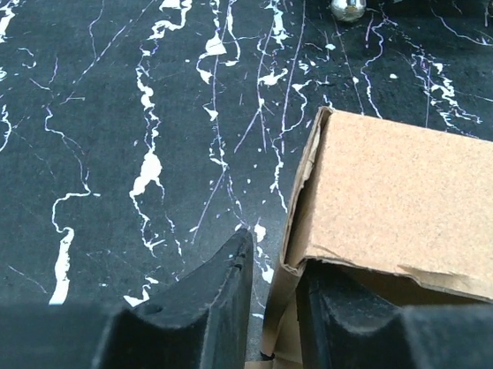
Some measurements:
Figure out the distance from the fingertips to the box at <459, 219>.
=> It measures 7.7cm.
